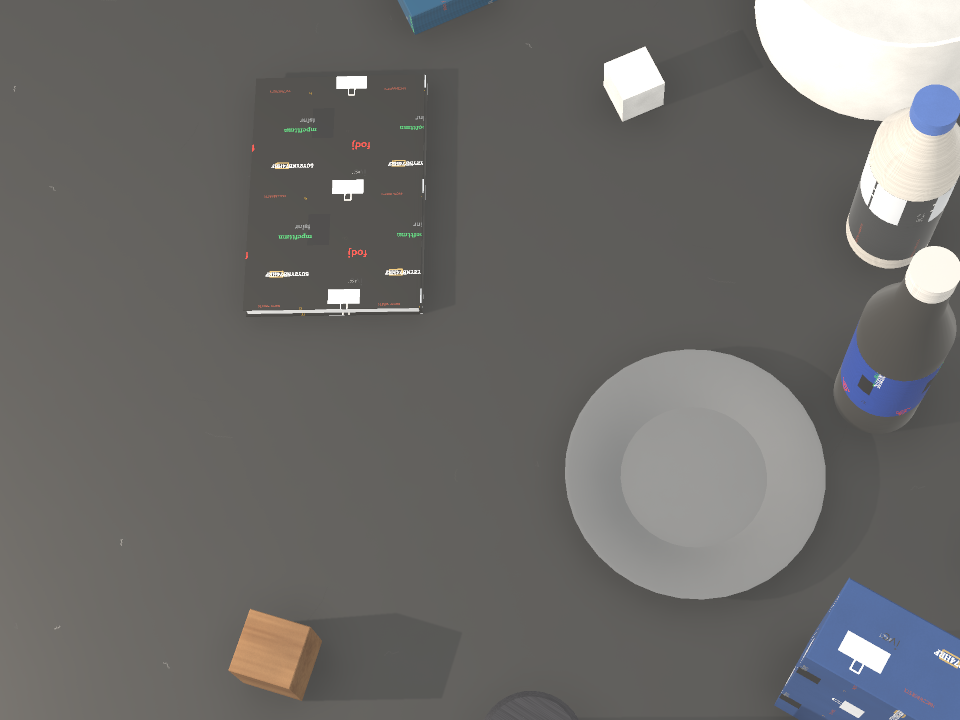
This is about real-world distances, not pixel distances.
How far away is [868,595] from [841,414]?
253 millimetres

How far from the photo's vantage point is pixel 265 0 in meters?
1.373

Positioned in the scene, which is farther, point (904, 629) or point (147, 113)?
point (147, 113)

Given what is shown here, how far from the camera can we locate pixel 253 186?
130.3cm

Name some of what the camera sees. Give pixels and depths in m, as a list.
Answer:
- bottle (907,179): 1.133 m
- plate (695,474): 1.215 m

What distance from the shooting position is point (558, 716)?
1.048 m

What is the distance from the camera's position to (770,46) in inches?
51.61

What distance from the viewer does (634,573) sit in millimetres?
1182

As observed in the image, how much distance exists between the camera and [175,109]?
134.5cm

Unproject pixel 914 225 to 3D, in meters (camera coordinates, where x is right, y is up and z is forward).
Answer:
(0.301, 0.093, 1.190)

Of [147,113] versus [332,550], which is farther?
[147,113]

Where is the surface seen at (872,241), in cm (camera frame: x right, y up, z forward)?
(28.1, 8.5, 123.1)

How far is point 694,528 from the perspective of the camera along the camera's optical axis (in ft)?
3.944

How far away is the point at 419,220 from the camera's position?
1.285 meters

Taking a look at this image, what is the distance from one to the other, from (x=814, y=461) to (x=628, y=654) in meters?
0.187

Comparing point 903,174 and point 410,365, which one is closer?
point 903,174

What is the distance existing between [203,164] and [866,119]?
0.508 metres

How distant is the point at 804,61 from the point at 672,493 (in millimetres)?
337
